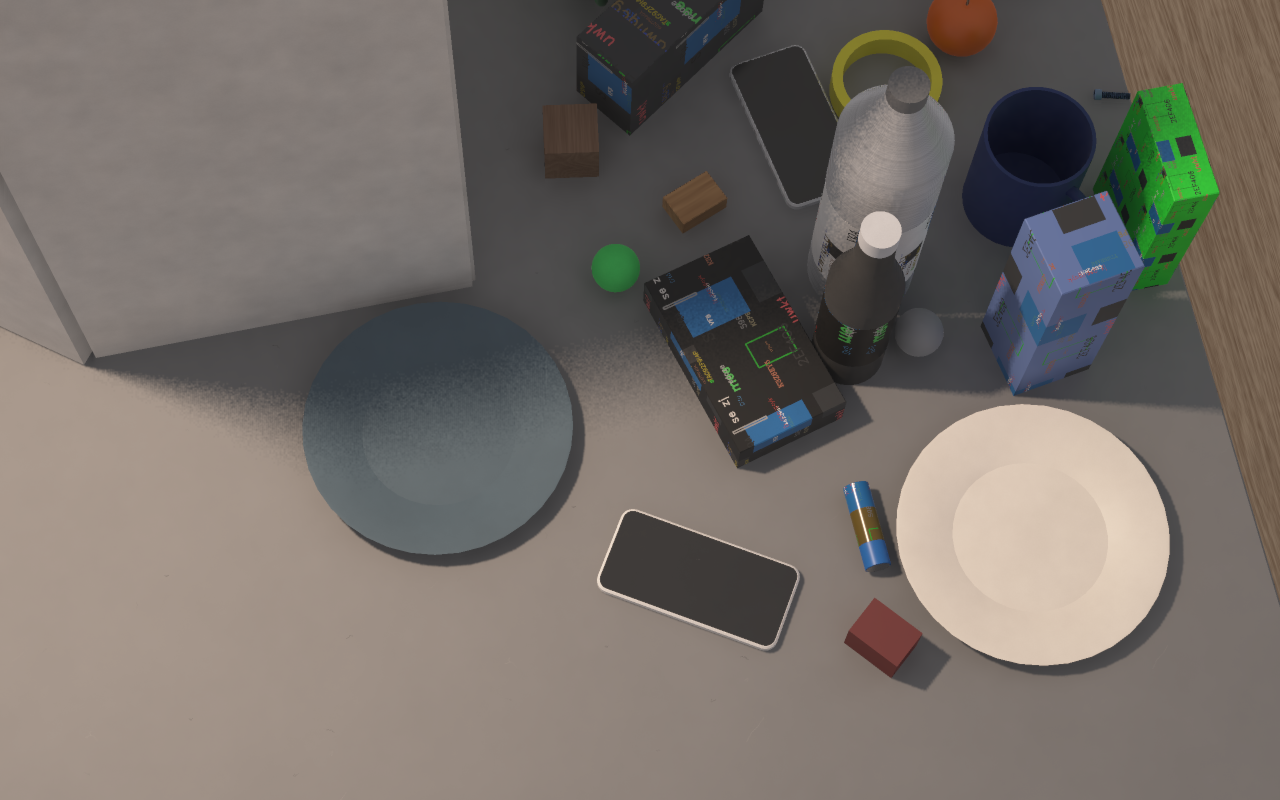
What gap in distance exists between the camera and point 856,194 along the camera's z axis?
171.7cm

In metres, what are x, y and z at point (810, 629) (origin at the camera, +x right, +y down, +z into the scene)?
(0.134, 0.180, 1.808)

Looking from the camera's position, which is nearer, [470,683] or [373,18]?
[373,18]

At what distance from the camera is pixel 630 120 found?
1.935 m

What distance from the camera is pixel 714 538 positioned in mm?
1825

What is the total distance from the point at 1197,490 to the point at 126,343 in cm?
87.2

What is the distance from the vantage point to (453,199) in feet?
5.750

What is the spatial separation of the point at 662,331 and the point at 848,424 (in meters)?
0.170

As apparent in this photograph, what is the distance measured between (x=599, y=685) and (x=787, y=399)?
0.272 meters

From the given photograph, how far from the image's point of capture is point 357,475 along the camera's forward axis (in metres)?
1.835

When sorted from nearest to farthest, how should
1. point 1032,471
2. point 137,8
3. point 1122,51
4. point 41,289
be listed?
point 137,8
point 41,289
point 1032,471
point 1122,51

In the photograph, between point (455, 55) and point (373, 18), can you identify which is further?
point (455, 55)

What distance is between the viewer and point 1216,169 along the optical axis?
281.0 centimetres

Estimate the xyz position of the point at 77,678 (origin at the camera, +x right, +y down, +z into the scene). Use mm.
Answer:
(-434, 215, 1779)

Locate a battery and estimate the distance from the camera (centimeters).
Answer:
(866, 526), 181.8 centimeters

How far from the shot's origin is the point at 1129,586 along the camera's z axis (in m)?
1.814

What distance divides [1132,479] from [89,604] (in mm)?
830

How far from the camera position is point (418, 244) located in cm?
181.2

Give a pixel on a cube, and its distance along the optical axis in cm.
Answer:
(571, 140), 190.8 cm
